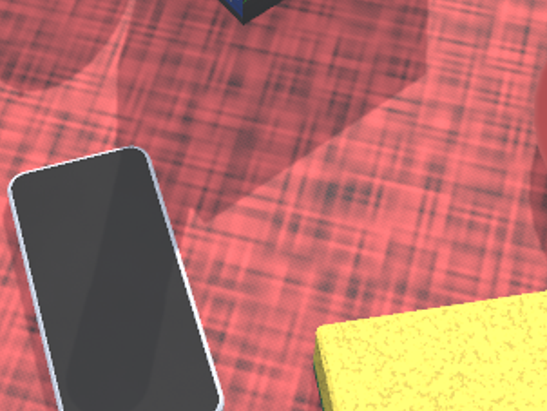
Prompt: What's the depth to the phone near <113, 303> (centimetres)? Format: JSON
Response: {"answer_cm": 61.8}

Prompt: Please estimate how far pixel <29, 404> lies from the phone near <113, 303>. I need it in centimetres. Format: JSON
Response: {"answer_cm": 5.8}

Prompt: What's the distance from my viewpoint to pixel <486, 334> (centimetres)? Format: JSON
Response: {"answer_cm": 58.3}

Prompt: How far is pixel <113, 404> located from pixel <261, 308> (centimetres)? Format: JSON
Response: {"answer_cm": 8.2}

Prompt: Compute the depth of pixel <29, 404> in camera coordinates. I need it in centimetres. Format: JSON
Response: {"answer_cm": 60.2}

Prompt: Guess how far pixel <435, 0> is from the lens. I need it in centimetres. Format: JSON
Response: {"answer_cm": 71.8}

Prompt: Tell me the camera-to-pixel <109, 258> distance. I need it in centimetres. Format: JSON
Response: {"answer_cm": 62.9}

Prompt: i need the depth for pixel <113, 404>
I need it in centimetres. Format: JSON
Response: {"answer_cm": 59.4}

